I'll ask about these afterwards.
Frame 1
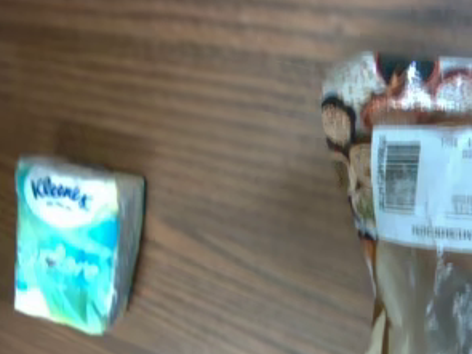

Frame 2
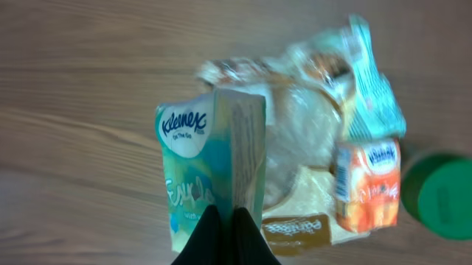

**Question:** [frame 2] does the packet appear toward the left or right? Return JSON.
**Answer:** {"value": "right"}

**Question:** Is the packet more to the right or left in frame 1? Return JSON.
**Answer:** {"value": "left"}

